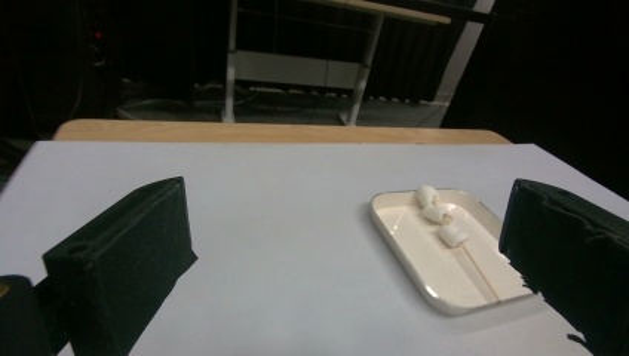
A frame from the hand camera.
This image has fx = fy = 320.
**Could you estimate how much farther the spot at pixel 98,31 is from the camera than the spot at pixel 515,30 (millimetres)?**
508

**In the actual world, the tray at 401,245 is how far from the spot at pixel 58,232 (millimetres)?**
305

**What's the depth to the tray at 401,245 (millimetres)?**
324

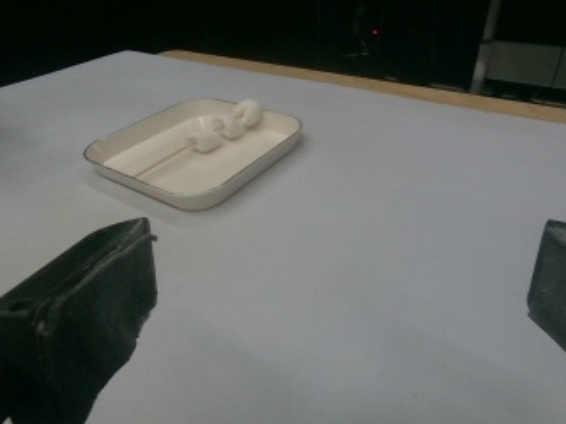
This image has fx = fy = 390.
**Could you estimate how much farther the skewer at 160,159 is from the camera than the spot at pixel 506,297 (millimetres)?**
148

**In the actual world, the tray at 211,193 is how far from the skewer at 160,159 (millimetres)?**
101

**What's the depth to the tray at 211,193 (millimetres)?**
269

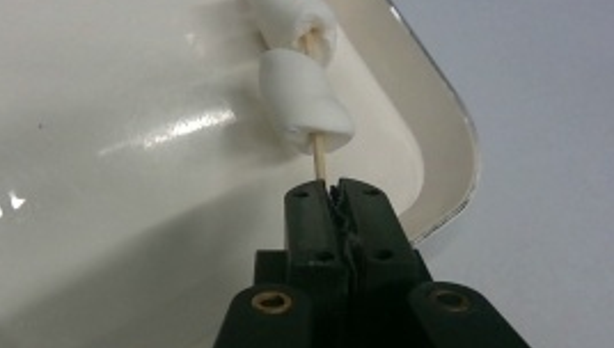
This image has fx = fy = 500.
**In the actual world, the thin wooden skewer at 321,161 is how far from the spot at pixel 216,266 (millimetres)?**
39

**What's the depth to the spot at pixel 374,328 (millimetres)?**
78

